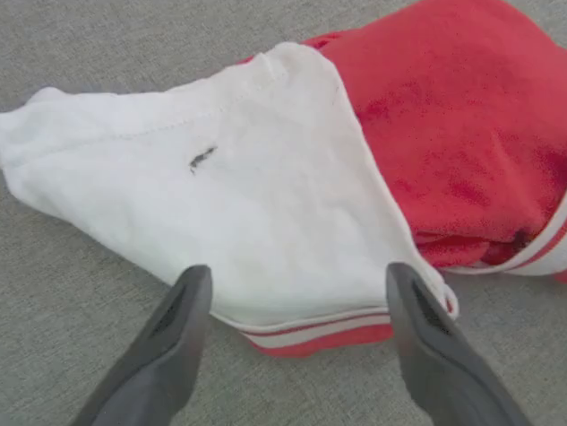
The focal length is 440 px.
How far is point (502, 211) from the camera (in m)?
0.131
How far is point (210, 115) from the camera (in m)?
0.162
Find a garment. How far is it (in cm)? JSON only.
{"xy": [554, 178], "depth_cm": 13.5}
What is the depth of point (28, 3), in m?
0.203
